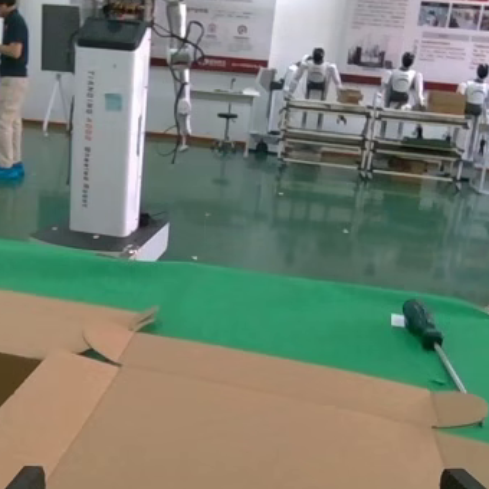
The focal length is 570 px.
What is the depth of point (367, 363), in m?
0.587
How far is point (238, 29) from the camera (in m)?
6.495
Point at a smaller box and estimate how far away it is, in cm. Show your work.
Pixel: (442, 101)
Opposite edges: (429, 100), (465, 105)
Span in pixels = √((465 − 429)² + (105 − 100)²) = 36 px
True span ≈ 35.9 cm
Distance from the camera = focal length × true span / span in pixels = 570 × 35.9 / 36 = 568.4 cm
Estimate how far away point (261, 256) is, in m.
3.480
